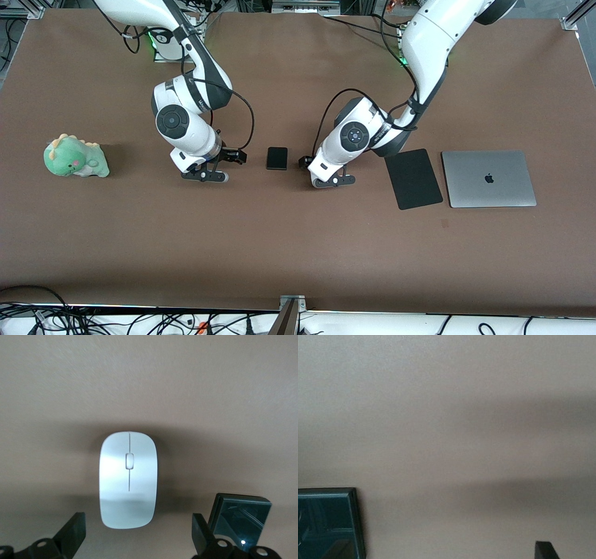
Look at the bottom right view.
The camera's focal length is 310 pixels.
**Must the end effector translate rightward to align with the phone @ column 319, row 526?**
no

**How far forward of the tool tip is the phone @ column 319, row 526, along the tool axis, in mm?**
121mm

